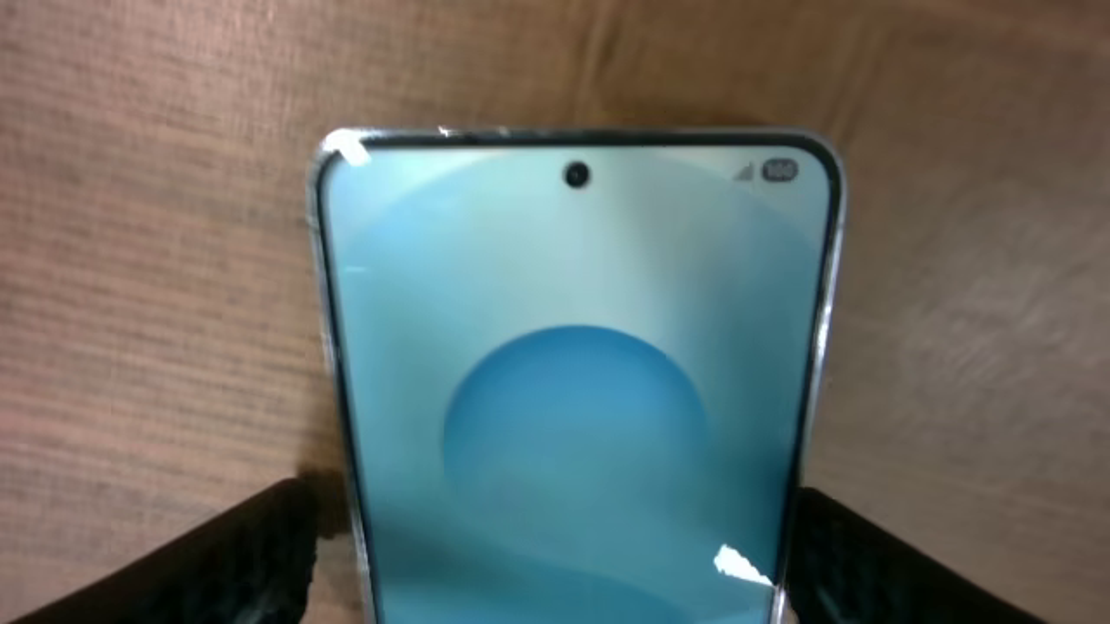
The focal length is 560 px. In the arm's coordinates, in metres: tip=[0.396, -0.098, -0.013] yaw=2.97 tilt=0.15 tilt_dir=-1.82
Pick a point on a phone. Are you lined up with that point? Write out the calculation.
Phone: pixel (576, 276)
Spot straight below the gripper: (550, 512)
Error right in the image: about 0.004 m
Error up in the image: about 0.042 m
Image right, in the arm's axes = (cos(yaw), sin(yaw)) = (cos(2.97), sin(2.97)) = (-0.985, 0.171)
Image up, in the arm's axes = (-sin(yaw), cos(yaw)) = (-0.171, -0.985)
Move = error right * image right + error up * image up = 0.004 * (-0.985, 0.171) + 0.042 * (-0.171, -0.985) = (-0.011, -0.041) m
New position = tip + move = (0.396, -0.098) + (-0.011, -0.041) = (0.385, -0.139) m
Length of the move = sqrt((-0.011)^2 + (-0.041)^2) = 0.042 m
Lined up (within 0.02 m)? 0.042 >= 0.02, so no
